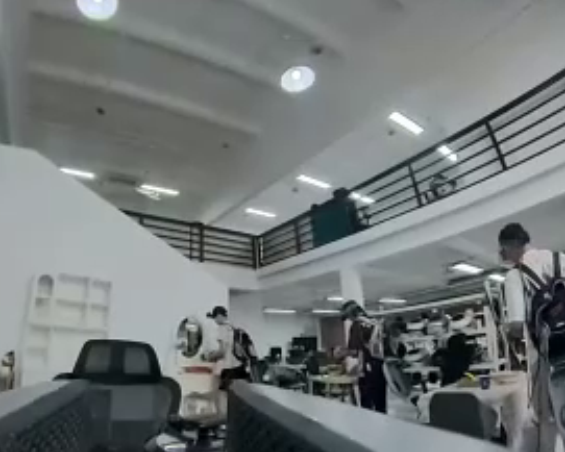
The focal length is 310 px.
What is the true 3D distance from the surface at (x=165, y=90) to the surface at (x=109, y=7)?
3.24 m.
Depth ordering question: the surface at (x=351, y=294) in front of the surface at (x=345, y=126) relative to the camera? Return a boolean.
True
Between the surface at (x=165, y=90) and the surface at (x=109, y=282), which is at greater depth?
The surface at (x=165, y=90).
